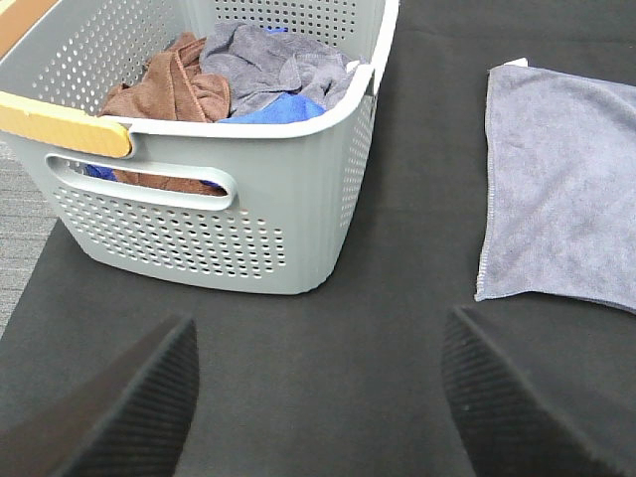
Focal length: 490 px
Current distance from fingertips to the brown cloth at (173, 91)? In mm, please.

414 mm

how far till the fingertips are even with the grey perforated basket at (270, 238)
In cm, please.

20.3 cm

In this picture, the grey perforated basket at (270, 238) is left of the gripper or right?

left

